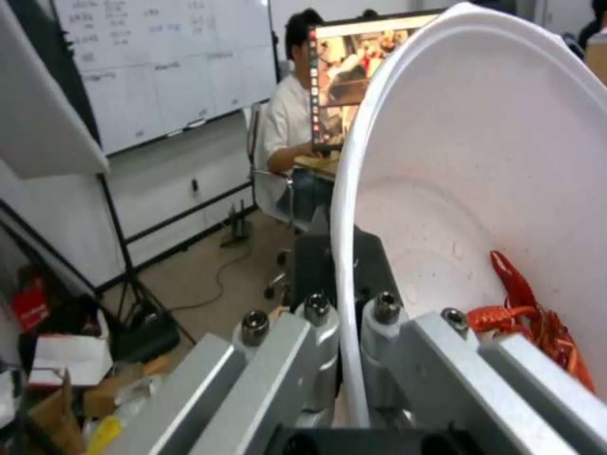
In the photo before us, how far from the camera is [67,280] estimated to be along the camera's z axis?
220.5 centimetres

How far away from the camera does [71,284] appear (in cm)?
222.9

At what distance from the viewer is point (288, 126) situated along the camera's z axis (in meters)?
1.827

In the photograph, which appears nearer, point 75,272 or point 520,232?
point 520,232

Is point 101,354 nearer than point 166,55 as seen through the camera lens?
Yes

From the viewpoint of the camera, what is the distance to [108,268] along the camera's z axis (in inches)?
95.31

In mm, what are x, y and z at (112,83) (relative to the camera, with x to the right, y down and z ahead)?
(-1312, -764, 2137)

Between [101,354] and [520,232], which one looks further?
[101,354]

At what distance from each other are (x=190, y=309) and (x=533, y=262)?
2276 millimetres

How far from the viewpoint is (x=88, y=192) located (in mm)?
2235

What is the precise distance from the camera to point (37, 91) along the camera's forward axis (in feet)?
3.084

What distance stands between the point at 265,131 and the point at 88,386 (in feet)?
4.369

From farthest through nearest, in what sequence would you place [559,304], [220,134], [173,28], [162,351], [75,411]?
[220,134], [173,28], [162,351], [75,411], [559,304]

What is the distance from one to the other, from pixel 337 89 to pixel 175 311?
1705 millimetres

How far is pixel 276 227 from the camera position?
3.045 m

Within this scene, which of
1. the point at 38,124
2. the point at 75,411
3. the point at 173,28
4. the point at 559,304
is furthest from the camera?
the point at 173,28

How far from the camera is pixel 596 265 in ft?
0.612

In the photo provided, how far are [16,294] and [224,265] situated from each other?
134.9 cm

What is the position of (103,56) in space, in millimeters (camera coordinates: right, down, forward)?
(-1336, -879, 2070)

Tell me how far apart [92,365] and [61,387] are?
13.7 centimetres

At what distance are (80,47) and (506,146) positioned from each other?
8.256 feet

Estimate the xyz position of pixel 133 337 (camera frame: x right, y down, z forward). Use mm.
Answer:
(-1025, 497, 1874)

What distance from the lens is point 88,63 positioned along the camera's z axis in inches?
79.85
